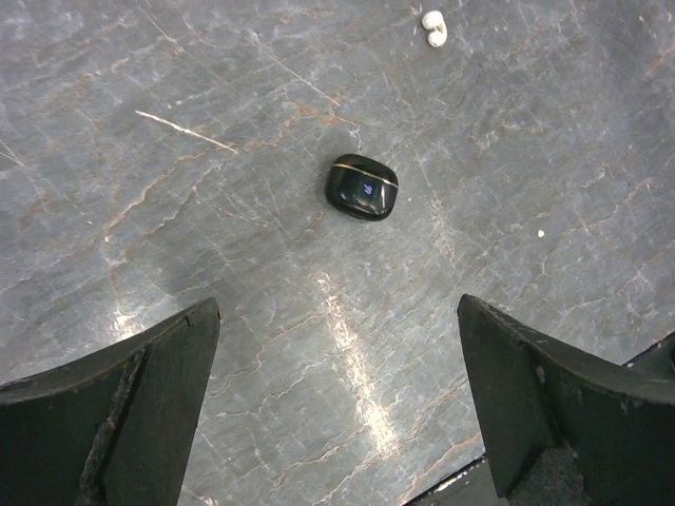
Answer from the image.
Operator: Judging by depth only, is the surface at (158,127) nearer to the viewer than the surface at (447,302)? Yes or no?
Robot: yes
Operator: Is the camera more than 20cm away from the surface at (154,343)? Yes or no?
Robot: no
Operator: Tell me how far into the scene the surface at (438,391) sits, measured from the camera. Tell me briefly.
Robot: Around 32.9cm.
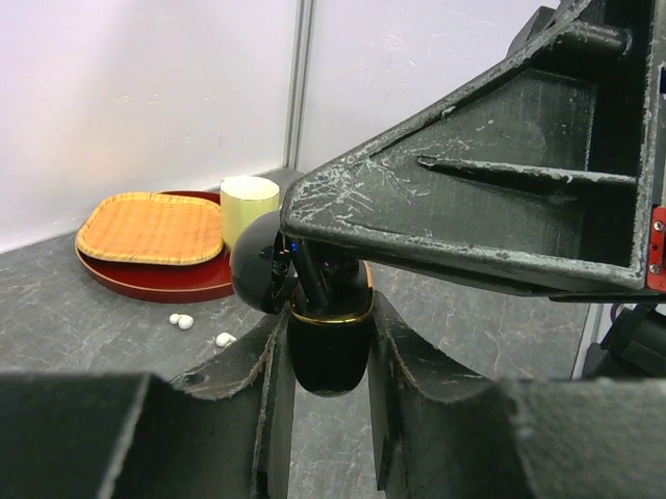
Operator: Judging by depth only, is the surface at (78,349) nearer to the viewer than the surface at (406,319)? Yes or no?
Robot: yes
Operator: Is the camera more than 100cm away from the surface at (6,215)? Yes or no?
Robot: no
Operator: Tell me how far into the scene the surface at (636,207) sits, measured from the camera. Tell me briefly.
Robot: Around 8.9cm.
